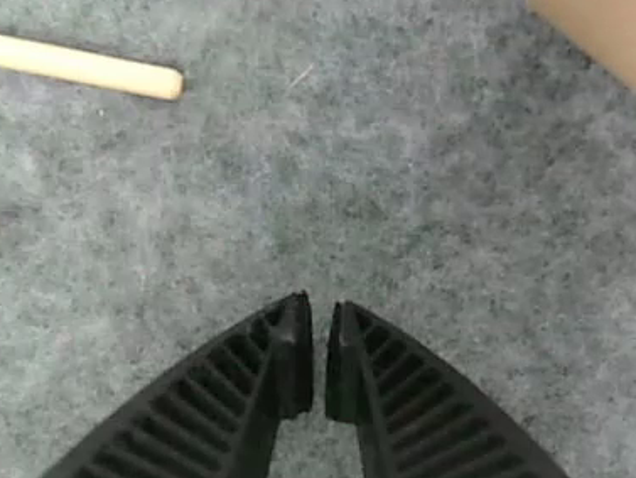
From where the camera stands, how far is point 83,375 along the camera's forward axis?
0.137 metres

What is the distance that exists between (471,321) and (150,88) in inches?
2.79

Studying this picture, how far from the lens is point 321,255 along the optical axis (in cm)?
13.7

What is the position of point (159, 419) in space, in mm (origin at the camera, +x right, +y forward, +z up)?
(-20, 98, -22)

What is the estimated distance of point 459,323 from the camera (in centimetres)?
13.6

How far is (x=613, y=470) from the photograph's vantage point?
5.32 inches

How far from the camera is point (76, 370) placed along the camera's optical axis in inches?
5.40

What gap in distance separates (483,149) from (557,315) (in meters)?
0.033

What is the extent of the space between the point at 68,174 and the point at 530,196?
3.27 inches

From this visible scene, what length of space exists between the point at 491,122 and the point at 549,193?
17 millimetres

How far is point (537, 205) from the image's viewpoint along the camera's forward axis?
13.6cm

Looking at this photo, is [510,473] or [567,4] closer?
[510,473]

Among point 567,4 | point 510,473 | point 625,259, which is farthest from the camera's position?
point 625,259

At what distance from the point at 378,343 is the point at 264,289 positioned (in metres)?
0.027

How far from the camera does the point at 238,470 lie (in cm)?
9.5

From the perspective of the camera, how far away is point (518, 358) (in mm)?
136

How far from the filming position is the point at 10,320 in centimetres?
13.8

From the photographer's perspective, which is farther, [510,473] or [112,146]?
[112,146]

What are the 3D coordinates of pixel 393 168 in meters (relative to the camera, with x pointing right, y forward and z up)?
(0.014, 0.137, 0.013)

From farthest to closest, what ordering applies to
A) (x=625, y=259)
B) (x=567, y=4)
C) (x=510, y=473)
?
(x=625, y=259)
(x=567, y=4)
(x=510, y=473)

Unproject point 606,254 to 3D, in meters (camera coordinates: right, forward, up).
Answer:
(0.053, 0.136, -0.003)

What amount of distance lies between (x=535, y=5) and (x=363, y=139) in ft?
0.124

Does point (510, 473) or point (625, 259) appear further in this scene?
point (625, 259)
